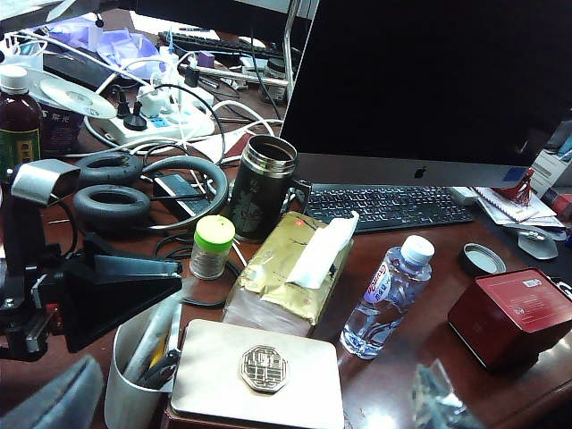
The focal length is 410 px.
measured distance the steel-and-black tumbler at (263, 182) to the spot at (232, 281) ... 0.149 metres.
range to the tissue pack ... 0.491 metres.
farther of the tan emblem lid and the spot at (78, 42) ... The spot at (78, 42).
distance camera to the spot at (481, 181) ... 0.903 metres.
